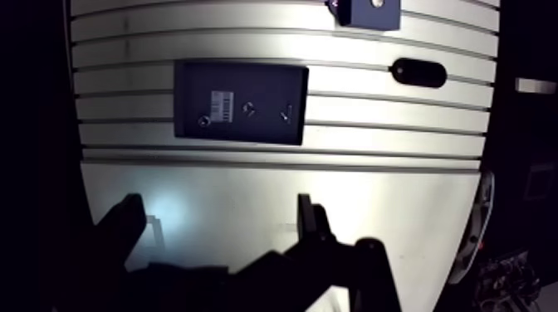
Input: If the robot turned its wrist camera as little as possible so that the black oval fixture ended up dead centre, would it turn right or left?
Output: right
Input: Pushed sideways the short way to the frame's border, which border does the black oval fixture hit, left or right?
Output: right
